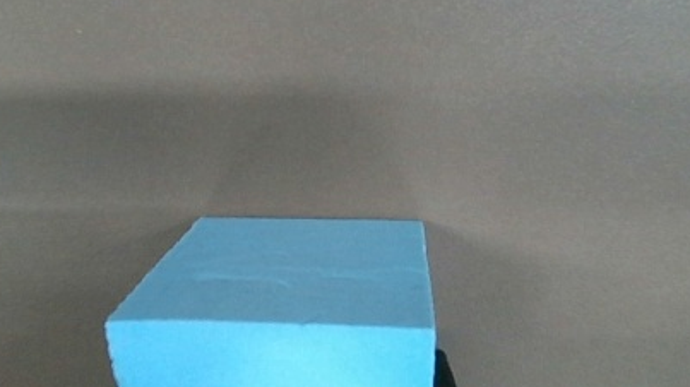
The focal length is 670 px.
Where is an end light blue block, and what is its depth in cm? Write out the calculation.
Location: (271, 350)
Edge pixels: (117, 382), (432, 382)
Size in pixels = 432 - 117 = 315 px
True size ≈ 5.9 cm
Distance from the camera = focal length × true size / size in pixels = 670 × 5.9 / 315 = 12.5 cm
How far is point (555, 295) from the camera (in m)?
0.175
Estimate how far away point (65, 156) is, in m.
0.181
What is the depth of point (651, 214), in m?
0.169
